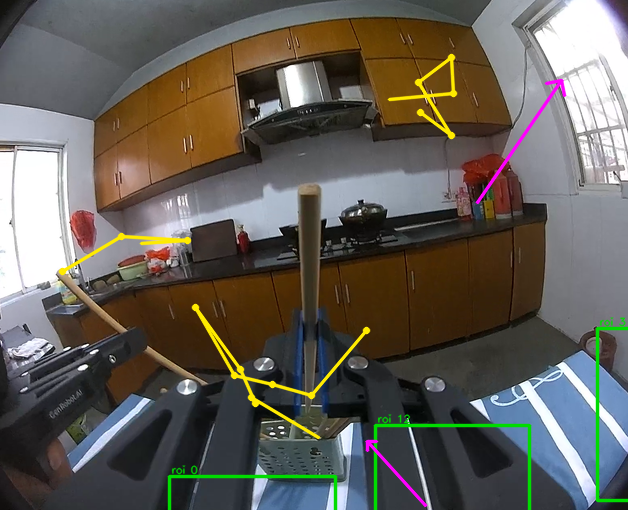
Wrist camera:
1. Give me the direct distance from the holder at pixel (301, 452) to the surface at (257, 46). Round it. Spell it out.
Seven feet
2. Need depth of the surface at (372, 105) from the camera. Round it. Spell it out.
Five feet
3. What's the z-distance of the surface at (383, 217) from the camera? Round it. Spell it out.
Five feet
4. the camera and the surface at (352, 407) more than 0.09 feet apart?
Yes
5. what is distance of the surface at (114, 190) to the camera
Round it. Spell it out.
Five feet
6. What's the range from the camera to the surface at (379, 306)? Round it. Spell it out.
Five feet
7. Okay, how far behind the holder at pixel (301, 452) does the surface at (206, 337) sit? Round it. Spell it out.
Four feet
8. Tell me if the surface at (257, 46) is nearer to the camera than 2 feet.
No
